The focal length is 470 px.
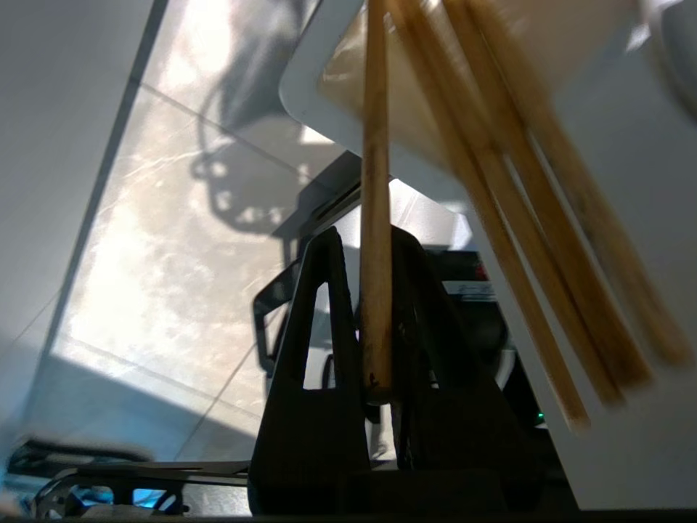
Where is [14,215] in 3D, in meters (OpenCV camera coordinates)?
(-0.358, -0.049, 0.483)

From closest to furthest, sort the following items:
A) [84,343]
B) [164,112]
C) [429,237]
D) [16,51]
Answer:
[16,51] < [429,237] < [164,112] < [84,343]

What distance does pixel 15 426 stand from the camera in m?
1.035

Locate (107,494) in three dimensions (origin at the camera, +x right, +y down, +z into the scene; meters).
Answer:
(-0.195, 0.188, 0.365)

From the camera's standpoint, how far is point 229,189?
816mm

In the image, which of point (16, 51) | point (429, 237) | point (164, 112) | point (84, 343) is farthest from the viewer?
point (84, 343)

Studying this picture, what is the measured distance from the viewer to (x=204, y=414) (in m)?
1.104

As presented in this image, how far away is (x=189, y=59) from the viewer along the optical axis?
73.0 centimetres

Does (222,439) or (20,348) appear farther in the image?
(222,439)

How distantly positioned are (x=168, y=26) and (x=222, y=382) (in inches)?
28.29

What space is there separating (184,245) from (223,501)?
0.599m

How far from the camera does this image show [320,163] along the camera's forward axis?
2.572 feet

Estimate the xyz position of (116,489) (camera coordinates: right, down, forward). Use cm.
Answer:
(-18.8, 18.4, 36.5)

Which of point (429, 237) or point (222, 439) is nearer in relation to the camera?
point (429, 237)

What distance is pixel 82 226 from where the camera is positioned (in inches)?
32.03

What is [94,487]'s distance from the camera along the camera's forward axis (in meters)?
0.365

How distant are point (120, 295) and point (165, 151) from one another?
34.2cm

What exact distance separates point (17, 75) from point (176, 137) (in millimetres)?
422

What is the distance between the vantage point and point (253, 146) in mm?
779

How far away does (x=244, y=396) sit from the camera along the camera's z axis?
1.064 meters

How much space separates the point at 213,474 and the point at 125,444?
3.309 feet

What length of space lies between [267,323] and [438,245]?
26.6 centimetres

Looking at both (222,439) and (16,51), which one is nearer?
(16,51)
